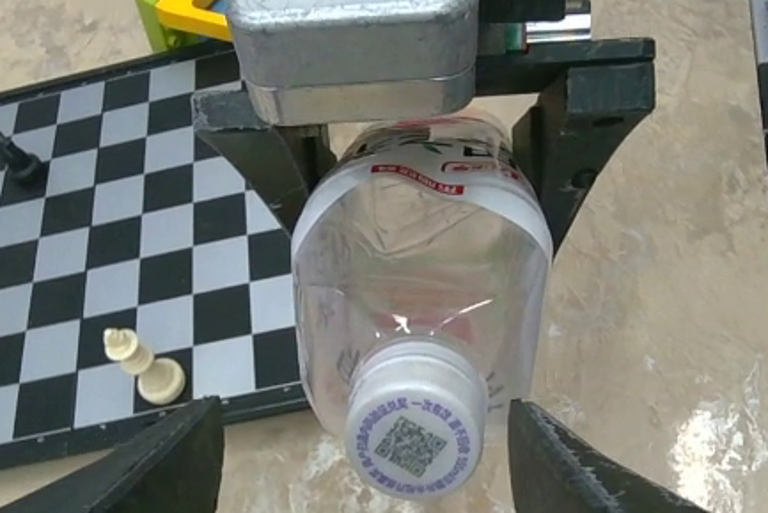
If the image is rotated 180 degrees, which side of the white pawn does the white cap near (419,396) end up on: left or right?
Left
If the white pawn stays put and the white cap near (419,396) is nudged so they touch, which way is the white cap near (419,396) nudged, right or left, as the camera sees it?
Left
If the two objects were actually the same size, which would look smaller in the image, the white cap near (419,396) or the white pawn?
The white pawn
If the arm drove the camera straight at either of the labelled bottle near (423,238) or the white pawn at the same speed, which would leave less time to stop before impact?
The labelled bottle
